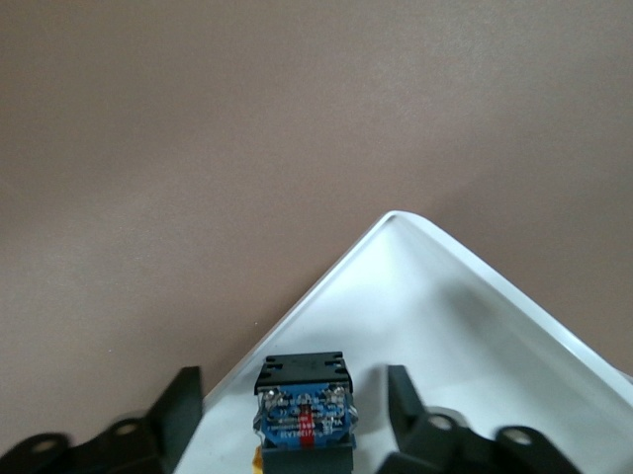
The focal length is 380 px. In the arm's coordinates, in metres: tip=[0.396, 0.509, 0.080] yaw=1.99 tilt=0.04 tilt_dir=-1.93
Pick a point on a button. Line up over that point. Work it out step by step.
Button: pixel (302, 416)
Spot straight below the gripper: (293, 377)
Gap right in the picture ~ 0.005 m
Gap up in the picture ~ 0.000 m
Picture right, in the arm's axes = (cos(yaw), sin(yaw)) = (cos(1.99), sin(1.99)) = (-0.407, 0.913)
Picture up, in the arm's axes = (-sin(yaw), cos(yaw)) = (-0.913, -0.407)
Move = gap right * picture right + gap up * picture up = 0.005 * (-0.407, 0.913) + 0.000 * (-0.913, -0.407) = (-0.002, 0.005) m
Goal = tip + move = (0.396, 0.509) + (-0.002, 0.005) = (0.394, 0.514) m
Length of the move = sqrt((-0.002)**2 + 0.005**2) = 0.005 m
Lined up before moving (within 0.02 m)? 0.005 < 0.02, so yes
